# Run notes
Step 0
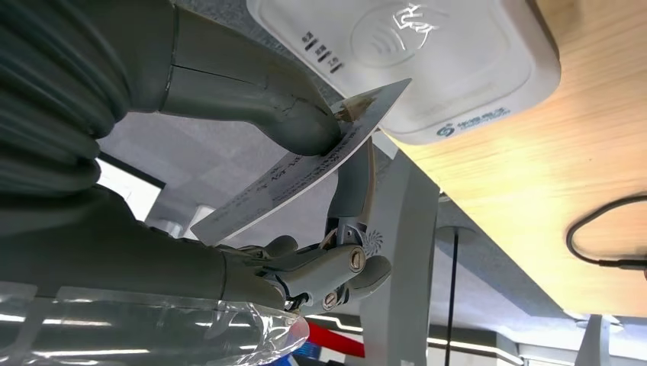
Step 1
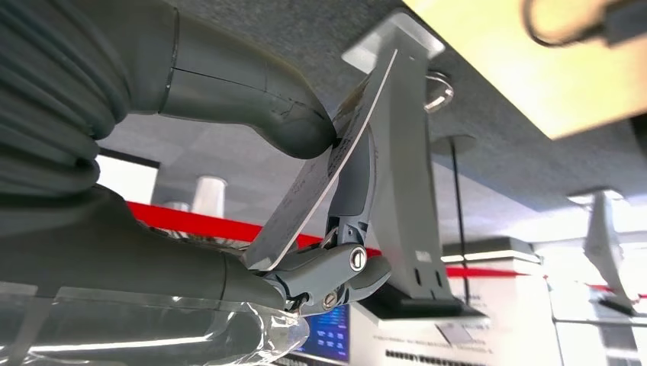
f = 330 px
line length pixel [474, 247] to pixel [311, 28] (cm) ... 502.9
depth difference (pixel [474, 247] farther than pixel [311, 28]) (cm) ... 404.8
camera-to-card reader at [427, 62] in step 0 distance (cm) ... 13.8
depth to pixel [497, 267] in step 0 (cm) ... 253.8
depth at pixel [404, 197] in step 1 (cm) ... 105.8
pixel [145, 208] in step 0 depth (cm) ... 250.4
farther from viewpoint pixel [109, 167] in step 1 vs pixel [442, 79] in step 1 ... pixel [109, 167] in step 1
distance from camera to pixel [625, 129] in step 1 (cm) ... 201.1
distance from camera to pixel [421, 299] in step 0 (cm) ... 109.8
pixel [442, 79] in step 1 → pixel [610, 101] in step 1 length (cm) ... 117.6
